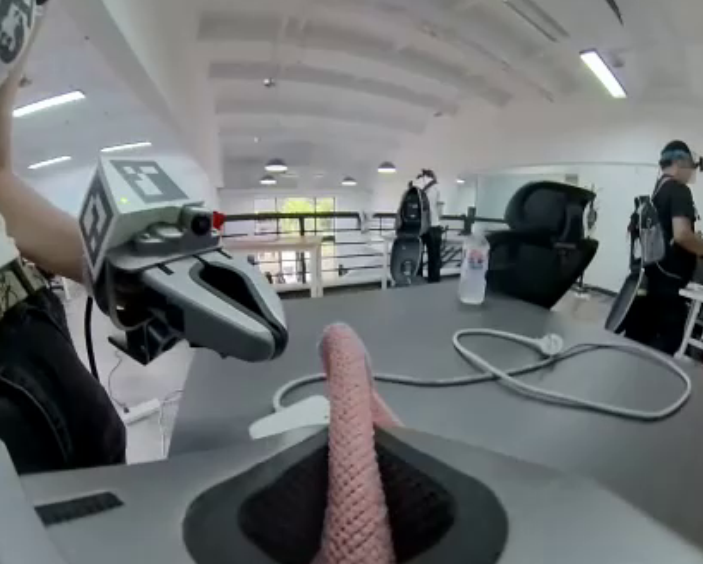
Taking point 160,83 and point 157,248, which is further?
point 160,83

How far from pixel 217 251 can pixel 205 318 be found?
0.088 meters

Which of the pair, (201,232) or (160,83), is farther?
(160,83)

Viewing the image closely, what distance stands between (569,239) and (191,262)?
0.948 m

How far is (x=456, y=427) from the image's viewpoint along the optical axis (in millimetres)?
245

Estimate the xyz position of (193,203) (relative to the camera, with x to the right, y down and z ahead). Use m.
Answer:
(-0.137, -0.069, 0.202)

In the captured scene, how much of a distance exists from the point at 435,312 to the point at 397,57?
172.66 inches

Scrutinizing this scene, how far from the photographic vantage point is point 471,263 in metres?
0.627

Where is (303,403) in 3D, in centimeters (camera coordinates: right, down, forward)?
(-5.0, 12.4, 24.7)

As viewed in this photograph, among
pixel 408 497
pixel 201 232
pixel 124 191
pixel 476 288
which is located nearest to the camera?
pixel 408 497

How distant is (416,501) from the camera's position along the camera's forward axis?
2.30 inches

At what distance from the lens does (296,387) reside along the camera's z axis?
317mm

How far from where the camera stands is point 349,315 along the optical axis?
57.1 centimetres

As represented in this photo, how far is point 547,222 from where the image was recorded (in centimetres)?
68.3

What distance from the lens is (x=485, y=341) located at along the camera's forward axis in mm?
440

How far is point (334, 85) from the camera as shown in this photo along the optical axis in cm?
377.0

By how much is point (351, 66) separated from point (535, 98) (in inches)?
142.03

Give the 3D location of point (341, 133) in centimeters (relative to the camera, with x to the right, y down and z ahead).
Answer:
(-21.9, -313.1, 504.7)

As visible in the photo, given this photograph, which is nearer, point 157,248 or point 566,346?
point 157,248

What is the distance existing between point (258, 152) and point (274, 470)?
19.734 ft

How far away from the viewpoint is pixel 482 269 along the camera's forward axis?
62.2 cm

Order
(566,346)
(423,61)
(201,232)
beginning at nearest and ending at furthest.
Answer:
1. (201,232)
2. (566,346)
3. (423,61)

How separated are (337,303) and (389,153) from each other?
5.639 meters
